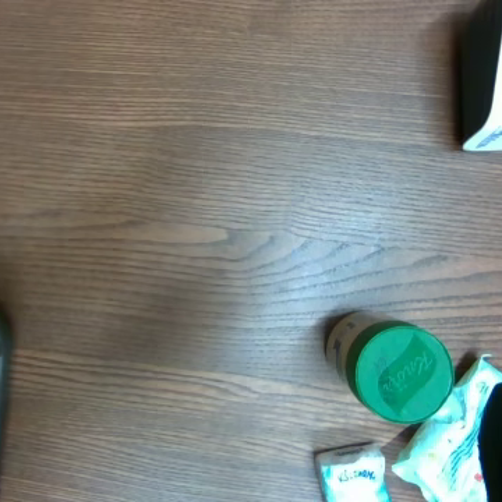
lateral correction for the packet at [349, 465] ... right
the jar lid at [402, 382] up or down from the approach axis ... down
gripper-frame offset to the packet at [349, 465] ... 115 mm to the right, 233 mm down, 173 mm forward
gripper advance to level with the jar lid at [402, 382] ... 158 mm
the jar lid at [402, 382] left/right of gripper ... right
